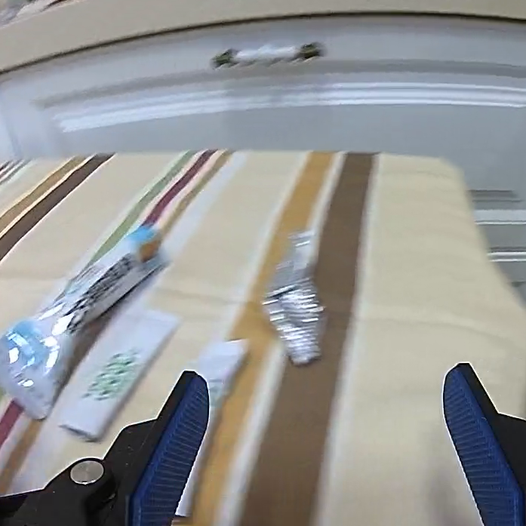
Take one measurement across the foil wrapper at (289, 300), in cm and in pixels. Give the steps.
Actual size ≈ 2.8 cm
Opposite edges: (264, 304), (316, 296)
Apparent size = √((316 − 264)² + (304 − 296)²) = 53 px
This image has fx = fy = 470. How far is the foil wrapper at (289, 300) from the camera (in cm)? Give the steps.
Distance from the camera = focal length × actual size / apparent size = 470 × 2.8 / 53 = 24.8 cm
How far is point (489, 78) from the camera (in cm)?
47.2
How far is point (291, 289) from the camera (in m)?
0.24
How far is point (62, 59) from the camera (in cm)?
46.3
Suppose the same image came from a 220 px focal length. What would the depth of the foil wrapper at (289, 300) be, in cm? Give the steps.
Distance from the camera = focal length × actual size / apparent size = 220 × 2.8 / 53 = 11.6 cm
